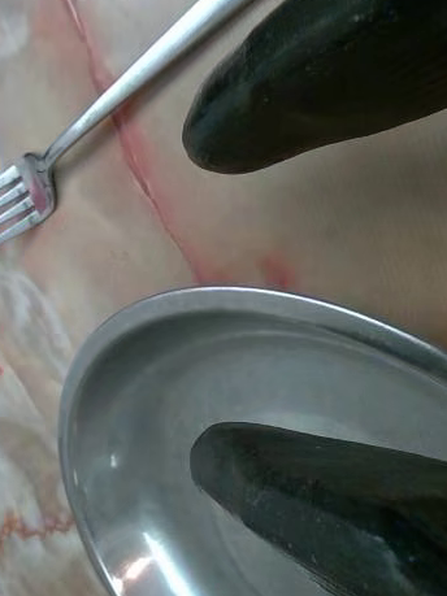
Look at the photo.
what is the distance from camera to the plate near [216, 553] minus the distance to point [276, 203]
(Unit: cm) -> 6.3 centimetres.
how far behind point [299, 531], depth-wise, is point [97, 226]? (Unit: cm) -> 12.6 centimetres.
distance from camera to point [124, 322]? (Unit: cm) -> 15.1 centimetres.
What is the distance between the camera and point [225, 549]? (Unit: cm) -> 20.2 centimetres.
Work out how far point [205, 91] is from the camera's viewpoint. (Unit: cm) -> 8.7 centimetres.
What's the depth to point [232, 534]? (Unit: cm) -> 19.7 centimetres.
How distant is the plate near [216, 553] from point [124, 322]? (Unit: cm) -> 11.3 centimetres.
